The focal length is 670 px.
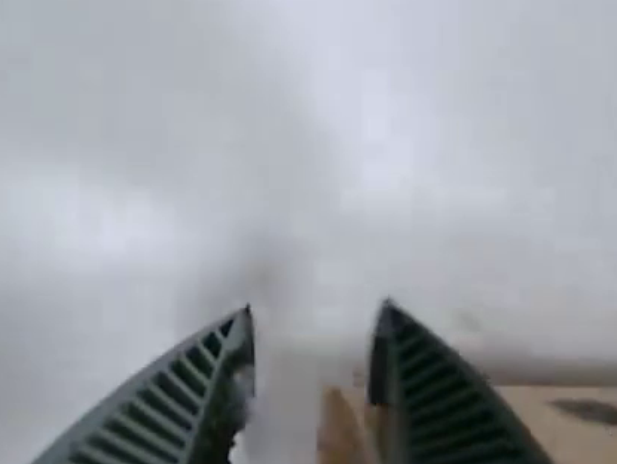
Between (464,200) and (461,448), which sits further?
(464,200)

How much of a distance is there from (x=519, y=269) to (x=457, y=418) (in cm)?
6.9

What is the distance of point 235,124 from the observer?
0.477 ft

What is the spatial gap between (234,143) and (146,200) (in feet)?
0.08

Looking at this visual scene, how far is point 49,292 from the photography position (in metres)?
0.16

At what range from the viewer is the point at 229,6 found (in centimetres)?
13.7

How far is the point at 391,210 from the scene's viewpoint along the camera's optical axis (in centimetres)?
15.3

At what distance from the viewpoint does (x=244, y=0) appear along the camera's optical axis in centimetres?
13.7

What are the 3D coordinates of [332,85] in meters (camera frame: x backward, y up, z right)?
(-0.143, 0.031, 0.005)

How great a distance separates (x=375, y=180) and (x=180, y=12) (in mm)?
55

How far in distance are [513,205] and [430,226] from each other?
0.062 feet

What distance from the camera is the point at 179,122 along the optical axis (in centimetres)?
14.5

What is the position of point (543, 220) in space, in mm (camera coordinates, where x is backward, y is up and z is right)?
(-154, 3, 53)

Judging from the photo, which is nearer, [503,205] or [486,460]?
[486,460]

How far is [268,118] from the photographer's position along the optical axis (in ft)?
0.48

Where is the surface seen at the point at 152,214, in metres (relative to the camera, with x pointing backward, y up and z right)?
(-0.152, 0.004, -0.036)

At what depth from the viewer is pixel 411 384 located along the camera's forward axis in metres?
0.11

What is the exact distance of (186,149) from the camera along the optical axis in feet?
0.48

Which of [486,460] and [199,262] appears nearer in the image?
[486,460]

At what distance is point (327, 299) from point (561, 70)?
72 mm

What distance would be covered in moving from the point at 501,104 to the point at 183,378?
87 mm
